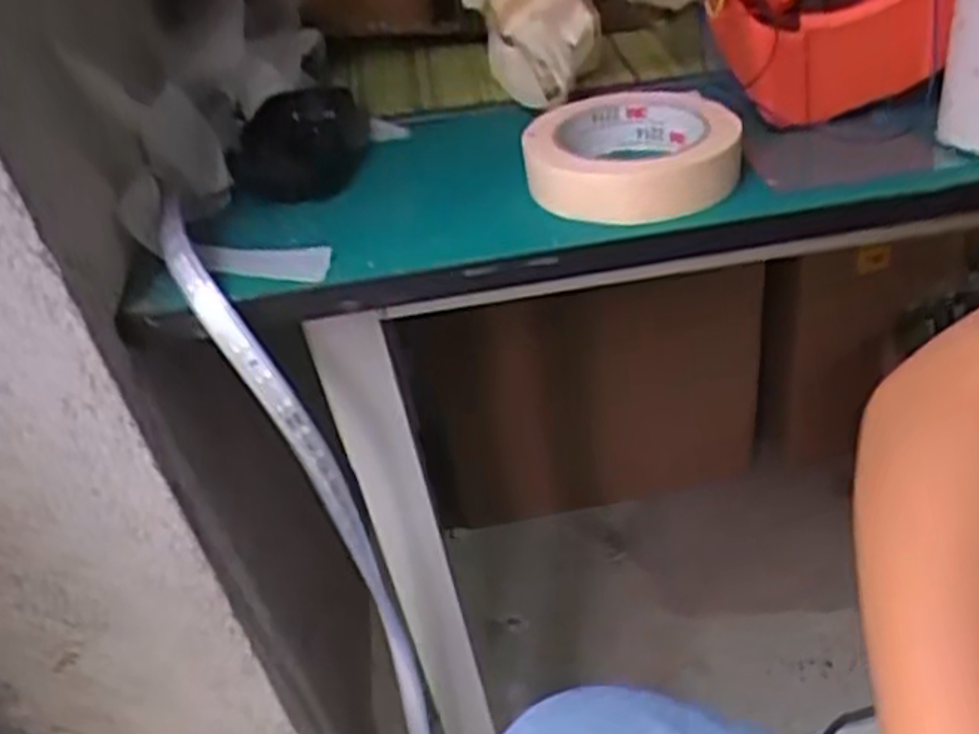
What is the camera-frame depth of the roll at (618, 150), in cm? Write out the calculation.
Opposite edges: (524, 171), (742, 143)
Actual span across the view ≈ 11.3 cm
Span in the image = sqrt((742 - 524)^2 + (171 - 143)^2) = 220 px
Focal length ≈ 940 px
Depth = focal length * actual span / span in the image = 940 * 11.3 / 220 = 48.3 cm
